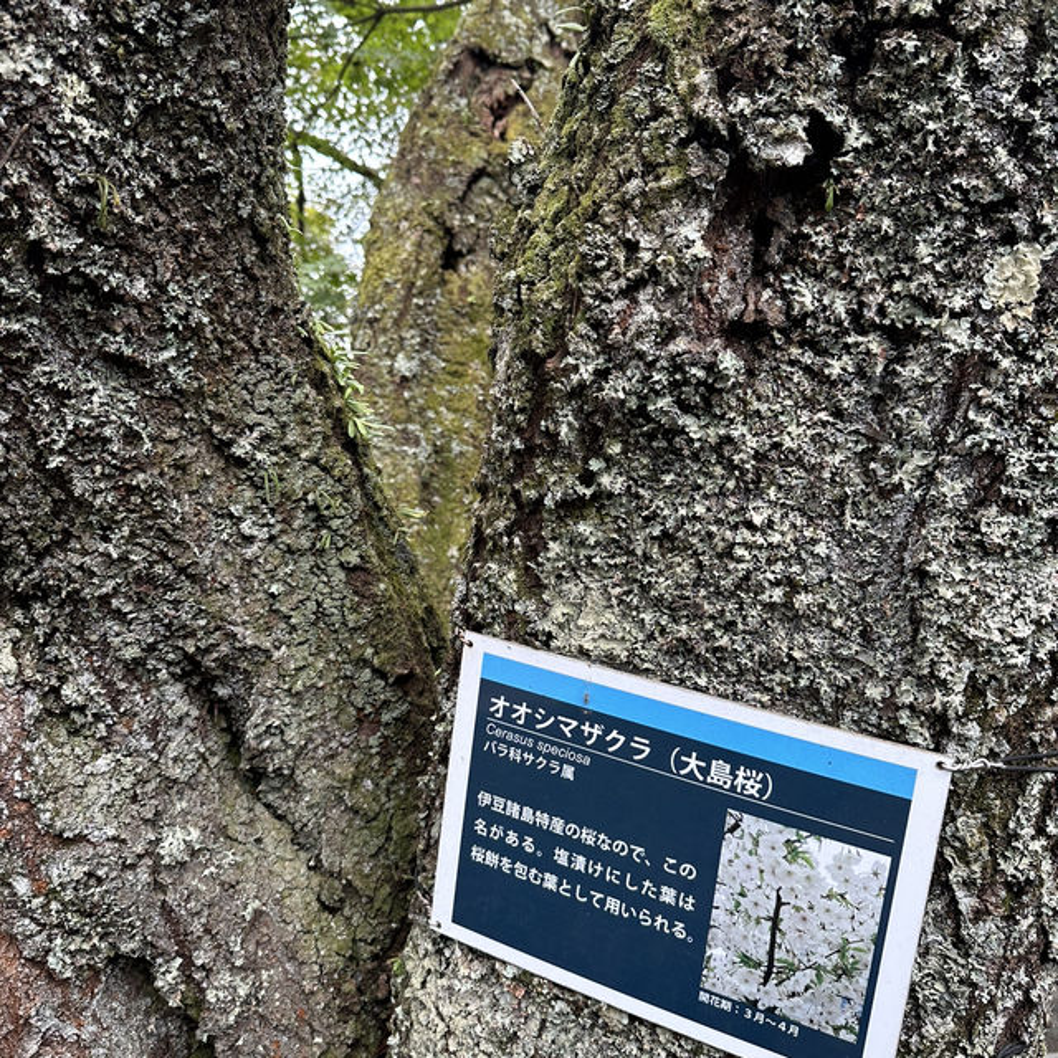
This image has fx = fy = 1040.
**Question:** Check the length of the blue header band on sign. (Unit: centimetres)
**Answer:** Around 21.5cm

**Question:** Depth to the blue header band on sign, please. (Unit: centimetres)
**Answer:** Around 50.1cm

